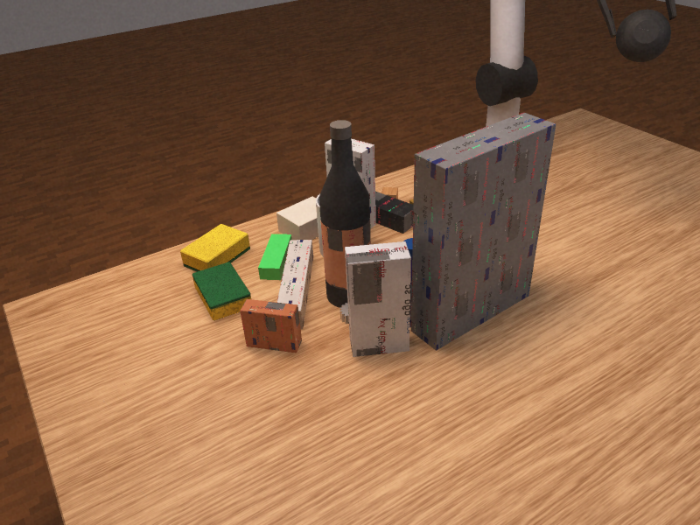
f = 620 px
Need the camera-distance difference: pixel (297, 218) minus pixel (314, 416). A rough figure will do. around 336 millimeters
How far does the box at (297, 276) lie from the point of view of this shot? A rough figure will do. around 1023 millimeters
How far from the camera would you say pixel (149, 222) is? A rough figure will do. around 2488 millimeters
Kindly provide the distance between the box at (297, 276) and the bowl at (643, 35). A rough figure will do. around 667 millimeters
From pixel (198, 259), how far is pixel (695, 236)? A rough figure will do. around 899 millimeters
